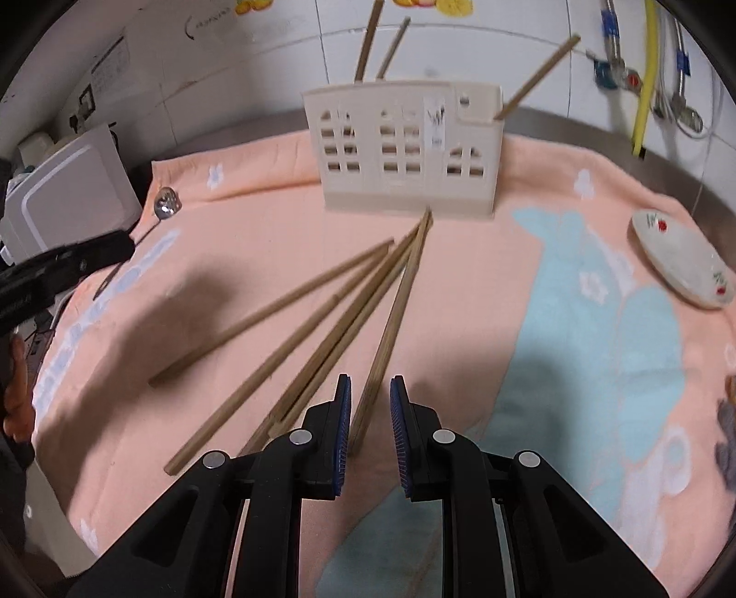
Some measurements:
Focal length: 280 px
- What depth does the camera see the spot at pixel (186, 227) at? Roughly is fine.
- 0.35 meters
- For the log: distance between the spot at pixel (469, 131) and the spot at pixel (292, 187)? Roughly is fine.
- 0.26 meters
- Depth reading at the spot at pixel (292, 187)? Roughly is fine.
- 0.37 meters
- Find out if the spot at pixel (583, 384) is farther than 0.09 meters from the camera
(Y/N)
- Y
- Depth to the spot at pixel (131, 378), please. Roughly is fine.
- 0.18 meters
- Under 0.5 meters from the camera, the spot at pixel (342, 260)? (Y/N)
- Y
